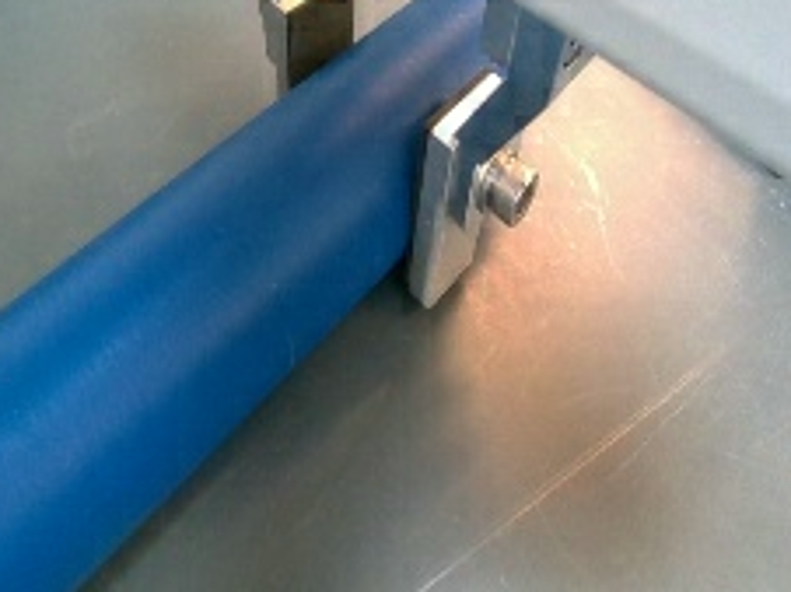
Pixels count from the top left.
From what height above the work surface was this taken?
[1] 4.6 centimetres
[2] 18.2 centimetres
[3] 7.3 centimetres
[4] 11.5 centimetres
[4]
